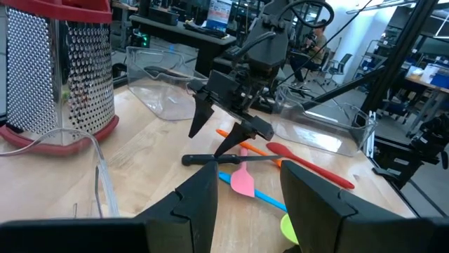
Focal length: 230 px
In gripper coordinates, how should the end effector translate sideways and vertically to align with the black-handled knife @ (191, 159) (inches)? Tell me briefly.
Move the gripper 2.8 inches left and 4.8 inches down.

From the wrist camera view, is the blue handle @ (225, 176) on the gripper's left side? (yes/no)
Yes

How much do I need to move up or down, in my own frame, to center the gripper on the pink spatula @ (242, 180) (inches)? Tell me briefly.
You need 5.6 inches down.

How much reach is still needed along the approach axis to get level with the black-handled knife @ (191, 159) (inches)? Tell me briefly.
I'd say 9.7 inches.

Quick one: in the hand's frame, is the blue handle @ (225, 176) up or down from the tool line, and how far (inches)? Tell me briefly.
Go 5.7 inches down.

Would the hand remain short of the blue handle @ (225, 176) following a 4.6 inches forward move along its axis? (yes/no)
Yes

